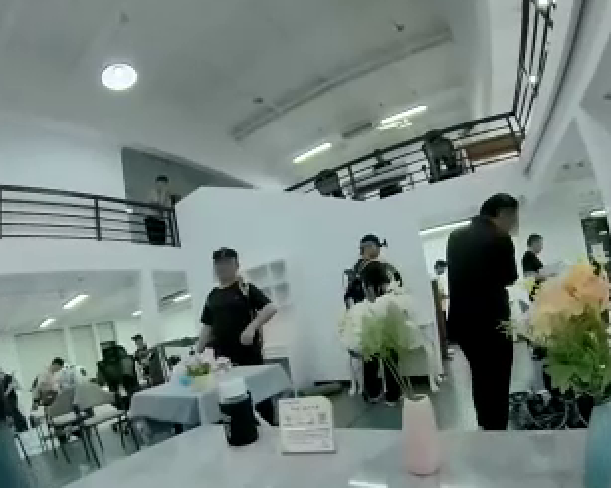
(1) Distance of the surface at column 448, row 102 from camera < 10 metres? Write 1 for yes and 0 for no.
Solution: 1
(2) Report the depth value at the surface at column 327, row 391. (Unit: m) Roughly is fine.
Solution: Approximately 3.5 metres.
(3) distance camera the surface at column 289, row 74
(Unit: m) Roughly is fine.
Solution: Approximately 6.1 metres.
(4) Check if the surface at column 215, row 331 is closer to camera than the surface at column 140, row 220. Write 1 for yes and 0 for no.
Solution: 1
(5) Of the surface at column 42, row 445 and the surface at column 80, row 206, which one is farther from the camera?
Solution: The surface at column 80, row 206.
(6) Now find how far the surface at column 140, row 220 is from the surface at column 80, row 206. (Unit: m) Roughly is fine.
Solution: Approximately 1.1 metres.
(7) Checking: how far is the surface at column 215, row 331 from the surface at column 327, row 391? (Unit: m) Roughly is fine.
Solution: Approximately 2.1 metres.
